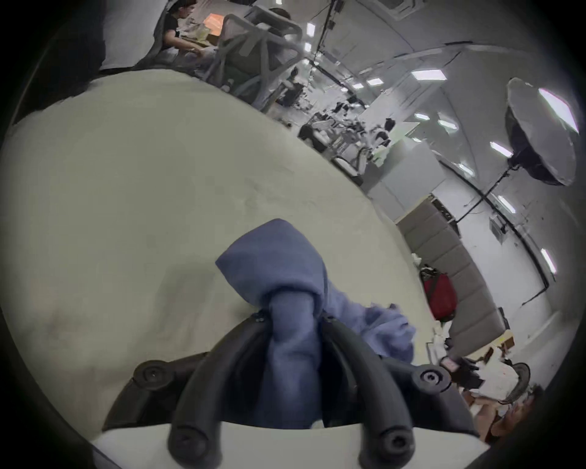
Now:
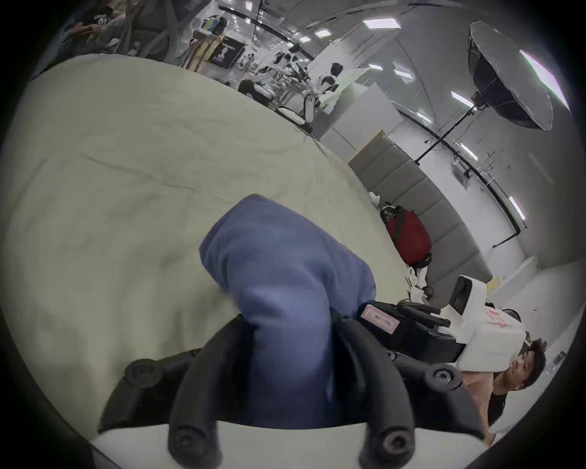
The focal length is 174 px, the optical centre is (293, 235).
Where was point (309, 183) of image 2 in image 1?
[378, 252]
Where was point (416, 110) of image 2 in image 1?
[458, 162]
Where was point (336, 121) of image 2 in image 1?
[386, 175]
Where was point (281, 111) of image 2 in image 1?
[336, 161]
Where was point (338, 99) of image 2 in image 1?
[389, 153]
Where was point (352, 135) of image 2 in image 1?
[401, 192]
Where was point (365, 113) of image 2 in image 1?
[413, 169]
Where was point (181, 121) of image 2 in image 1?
[310, 198]
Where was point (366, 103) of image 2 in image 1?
[413, 160]
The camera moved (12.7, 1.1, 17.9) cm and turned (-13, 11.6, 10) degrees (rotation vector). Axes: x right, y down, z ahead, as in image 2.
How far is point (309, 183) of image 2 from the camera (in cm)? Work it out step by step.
Match in image 1: (378, 252)
Lens distortion: too large to triangulate
Depth ≈ 39.7 cm
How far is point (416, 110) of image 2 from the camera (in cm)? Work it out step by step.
Match in image 1: (458, 162)
Lens distortion: too large to triangulate
Depth ≈ 498.6 cm
